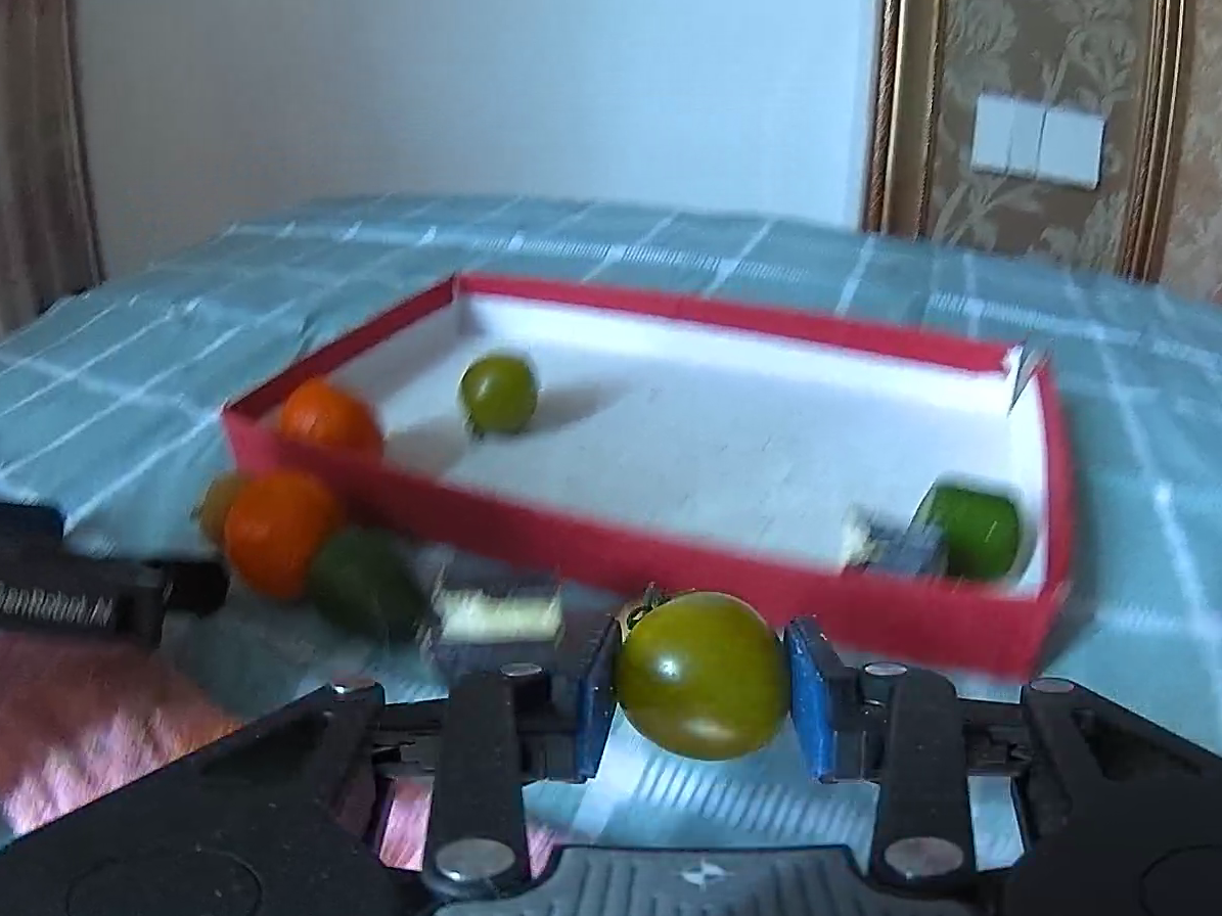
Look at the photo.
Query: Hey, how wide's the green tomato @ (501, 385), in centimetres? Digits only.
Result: 3.3
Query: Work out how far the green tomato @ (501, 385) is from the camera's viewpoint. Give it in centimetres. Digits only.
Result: 30.6
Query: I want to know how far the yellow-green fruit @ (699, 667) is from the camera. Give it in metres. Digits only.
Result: 0.117
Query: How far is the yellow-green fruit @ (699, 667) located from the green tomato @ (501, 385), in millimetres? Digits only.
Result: 215
